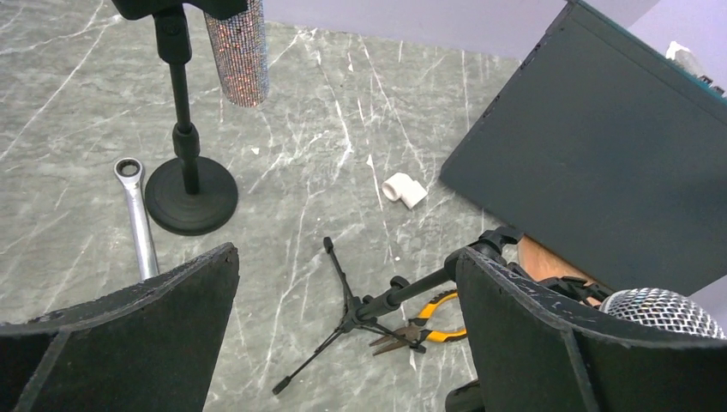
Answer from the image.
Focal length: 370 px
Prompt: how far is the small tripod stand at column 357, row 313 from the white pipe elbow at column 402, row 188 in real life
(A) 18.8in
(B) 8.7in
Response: (B)

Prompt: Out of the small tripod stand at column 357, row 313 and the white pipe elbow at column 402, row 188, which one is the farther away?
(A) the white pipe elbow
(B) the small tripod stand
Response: (A)

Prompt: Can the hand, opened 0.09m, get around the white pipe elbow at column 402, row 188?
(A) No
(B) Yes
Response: (B)

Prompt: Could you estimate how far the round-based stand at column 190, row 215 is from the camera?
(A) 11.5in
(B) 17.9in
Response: (B)

